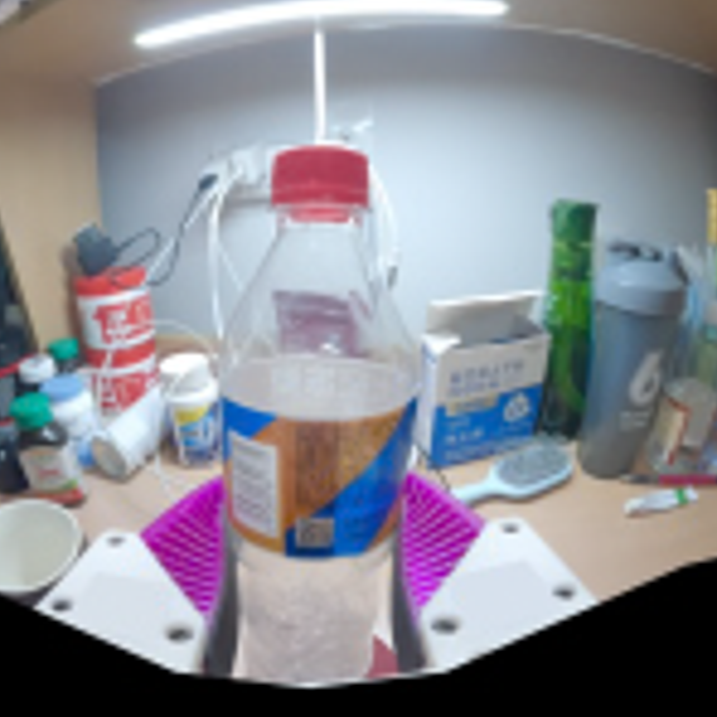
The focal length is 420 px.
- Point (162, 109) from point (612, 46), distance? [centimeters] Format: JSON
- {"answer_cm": 70}
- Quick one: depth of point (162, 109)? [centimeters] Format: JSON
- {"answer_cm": 49}
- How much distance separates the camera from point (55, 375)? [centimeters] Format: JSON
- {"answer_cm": 39}
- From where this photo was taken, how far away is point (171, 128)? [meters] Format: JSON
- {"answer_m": 0.50}
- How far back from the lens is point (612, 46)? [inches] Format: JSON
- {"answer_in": 16}
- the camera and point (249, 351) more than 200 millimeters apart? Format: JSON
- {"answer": false}
